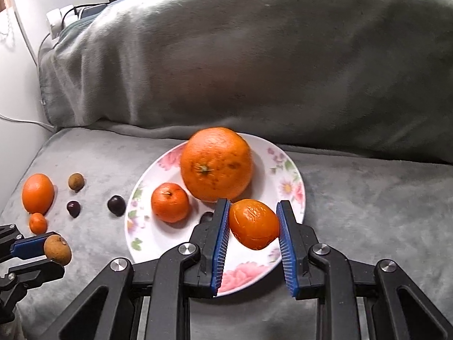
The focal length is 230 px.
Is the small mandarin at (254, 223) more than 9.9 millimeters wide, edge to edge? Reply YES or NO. YES
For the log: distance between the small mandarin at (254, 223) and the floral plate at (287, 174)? 0.113 meters or so.
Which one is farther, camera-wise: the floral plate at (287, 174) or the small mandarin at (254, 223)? The floral plate.
